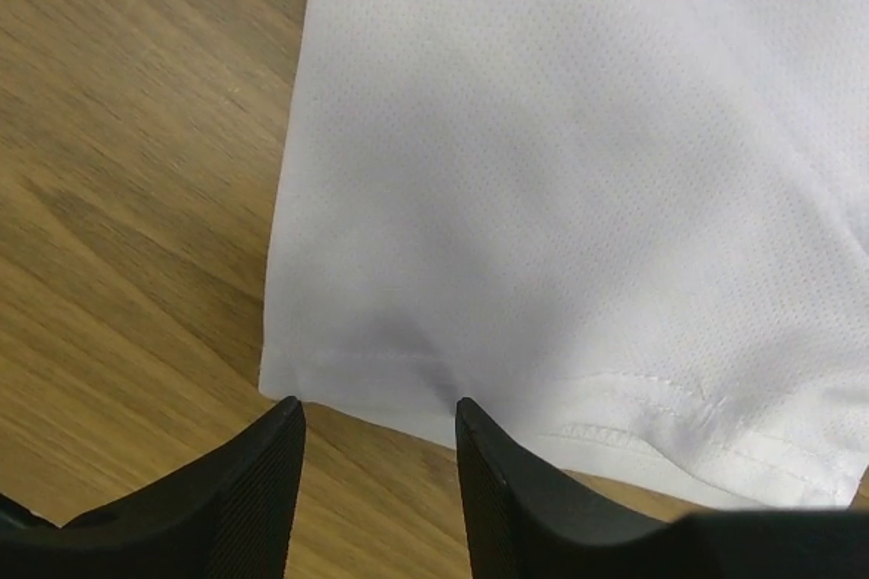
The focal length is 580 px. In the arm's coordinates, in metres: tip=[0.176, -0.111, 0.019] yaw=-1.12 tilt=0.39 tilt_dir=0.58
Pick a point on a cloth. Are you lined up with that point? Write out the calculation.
Cloth: pixel (575, 200)
Spot straight below the gripper: (378, 394)
Gap right in the image: about 0.045 m
Gap up in the image: about 0.054 m
Image right, in the arm's axes = (cos(yaw), sin(yaw)) = (cos(-1.12), sin(-1.12)) = (0.436, -0.900)
Image up, in the arm's axes = (-sin(yaw), cos(yaw)) = (0.900, 0.436)
Move = gap right * image right + gap up * image up = 0.045 * (0.436, -0.900) + 0.054 * (0.900, 0.436) = (0.068, -0.017) m
Goal = tip + move = (0.176, -0.111) + (0.068, -0.017) = (0.244, -0.128) m
Length of the move = sqrt(0.068^2 + (-0.017)^2) = 0.070 m
Lined up (within 0.02 m)? 0.070 >= 0.02, so no
